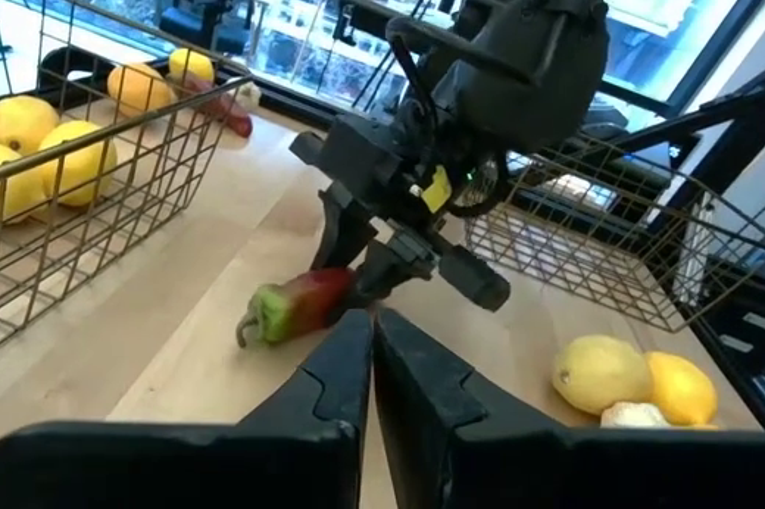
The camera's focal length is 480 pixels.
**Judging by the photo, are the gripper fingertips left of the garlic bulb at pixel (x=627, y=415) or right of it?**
left

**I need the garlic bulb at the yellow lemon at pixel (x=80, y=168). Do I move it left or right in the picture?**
left

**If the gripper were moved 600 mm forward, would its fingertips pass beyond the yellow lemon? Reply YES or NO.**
YES

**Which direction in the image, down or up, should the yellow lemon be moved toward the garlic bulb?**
down

